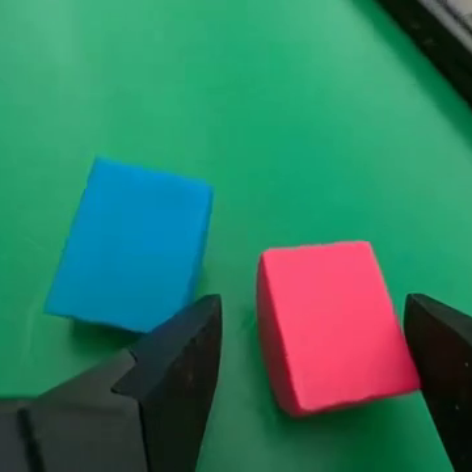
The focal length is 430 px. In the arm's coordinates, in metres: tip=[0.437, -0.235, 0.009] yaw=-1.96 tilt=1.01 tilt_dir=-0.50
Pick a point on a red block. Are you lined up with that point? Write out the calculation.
Red block: at (333, 325)
Where the gripper would land if it went straight down: (312, 311)
Error right in the image ≈ 0.002 m
Error up in the image ≈ -0.009 m
Image right, in the arm's axes = (cos(yaw), sin(yaw)) = (cos(-1.96), sin(-1.96)) = (-0.379, -0.925)
Image up, in the arm's axes = (-sin(yaw), cos(yaw)) = (0.925, -0.379)
Move = error right * image right + error up * image up = 0.002 * (-0.379, -0.925) + (-0.009) * (0.925, -0.379) = (-0.009, 0.002) m
Goal = tip + move = (0.437, -0.235) + (-0.009, 0.002) = (0.428, -0.233) m
Distance to move = sqrt((-0.009)^2 + 0.002^2) = 0.009 m
Lined up (within 0.02 m)? 0.009 < 0.02, so yes
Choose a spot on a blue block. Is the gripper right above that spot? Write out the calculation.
Blue block: at (133, 245)
Where the gripper would land if it went straight down: (312, 311)
Error right in the image ≈ -0.046 m
Error up in the image ≈ 0.007 m
Image right, in the arm's axes = (cos(yaw), sin(yaw)) = (cos(-1.96), sin(-1.96)) = (-0.379, -0.925)
Image up, in the arm's axes = (-sin(yaw), cos(yaw)) = (0.925, -0.379)
Move = error right * image right + error up * image up = -0.046 * (-0.379, -0.925) + 0.007 * (0.925, -0.379) = (0.024, 0.040) m
Goal = tip + move = (0.437, -0.235) + (0.024, 0.040) = (0.461, -0.195) m
Distance to move = sqrt(0.024^2 + 0.040^2) = 0.047 m
Lined up (within 0.02 m)? 0.047 >= 0.02, so no
